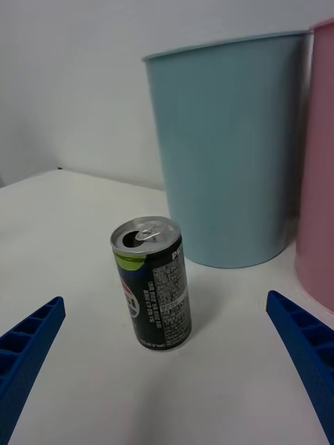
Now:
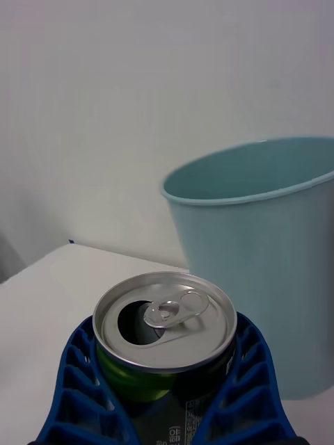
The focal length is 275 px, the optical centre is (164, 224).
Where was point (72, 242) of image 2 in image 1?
[60, 168]
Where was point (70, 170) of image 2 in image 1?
[66, 89]
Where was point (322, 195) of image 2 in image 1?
[269, 50]
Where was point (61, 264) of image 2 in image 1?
[47, 182]
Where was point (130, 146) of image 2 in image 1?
[126, 60]
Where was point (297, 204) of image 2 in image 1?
[247, 54]
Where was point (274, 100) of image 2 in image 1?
[259, 8]
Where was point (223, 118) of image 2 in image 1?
[213, 29]
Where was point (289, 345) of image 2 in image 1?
[232, 209]
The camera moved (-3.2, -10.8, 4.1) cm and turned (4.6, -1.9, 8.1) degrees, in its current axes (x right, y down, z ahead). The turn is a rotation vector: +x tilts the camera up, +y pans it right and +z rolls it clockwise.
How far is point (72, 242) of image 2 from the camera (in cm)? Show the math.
Match in image 1: (60, 168)
Lens distortion: small
Corrected for the turn = (60, 168) rotated by (-4.6, 1.9, -8.1) degrees = (66, 205)
Disparity in y = 205 - 242 = -37 px
Pixels from centre = 205 - 224 = -19 px
Depth = (focal length × move down - pixels from centre × move ahead) / disparity = (275 × (-10.8) - (-19) × 4.1) / (-37) = (-2970 - (-77.9)) / (-37) = -2892.1 / (-37) = 78.2 cm
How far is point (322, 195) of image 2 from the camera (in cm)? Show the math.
Match in image 1: (269, 50)
Lens distortion: too large to triangulate
Depth ≈ 17.2 cm
